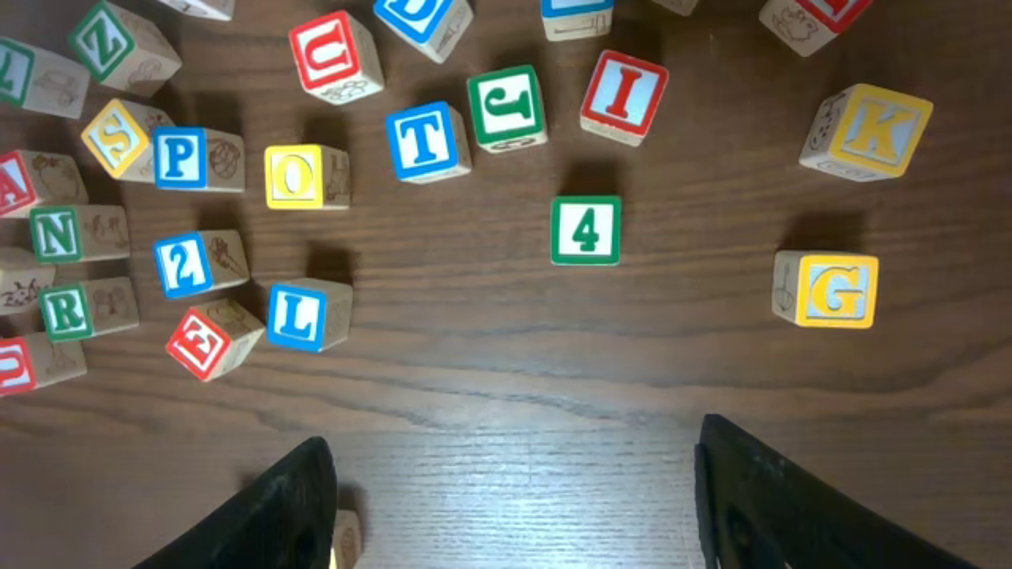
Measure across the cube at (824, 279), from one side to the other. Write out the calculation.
Physical size ≈ 3.0 cm
Opposite edges: (823, 325), (826, 253)
Size in pixels = √((826 − 823)² + (325 − 253)²) = 72 px
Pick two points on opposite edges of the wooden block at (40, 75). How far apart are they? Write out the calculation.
Physical size ≈ 3.2 cm
Opposite edges: (30, 109), (48, 51)
Size in pixels = √((48 − 30)² + (109 − 51)²) = 61 px
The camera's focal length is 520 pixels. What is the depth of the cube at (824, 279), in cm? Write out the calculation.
Distance = focal length × physical size / size in pixels = 520 × 3.0 / 72 = 21.7 cm
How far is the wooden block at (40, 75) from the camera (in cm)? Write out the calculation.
Distance = focal length × physical size / size in pixels = 520 × 3.2 / 61 = 27.3 cm
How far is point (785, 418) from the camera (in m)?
0.250
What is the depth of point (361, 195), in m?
0.272
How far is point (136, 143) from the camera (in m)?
0.257
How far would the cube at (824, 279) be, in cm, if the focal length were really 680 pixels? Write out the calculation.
Distance = focal length × physical size / size in pixels = 680 × 3.0 / 72 = 28.3 cm
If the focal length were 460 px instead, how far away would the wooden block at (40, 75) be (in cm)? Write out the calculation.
Distance = focal length × physical size / size in pixels = 460 × 3.2 / 61 = 24.1 cm
